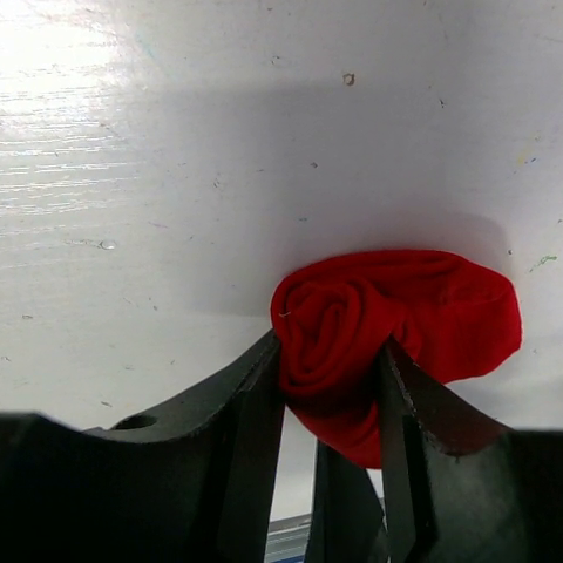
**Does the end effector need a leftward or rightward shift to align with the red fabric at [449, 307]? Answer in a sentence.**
Relative to the gripper, the red fabric at [449, 307] is on the right.

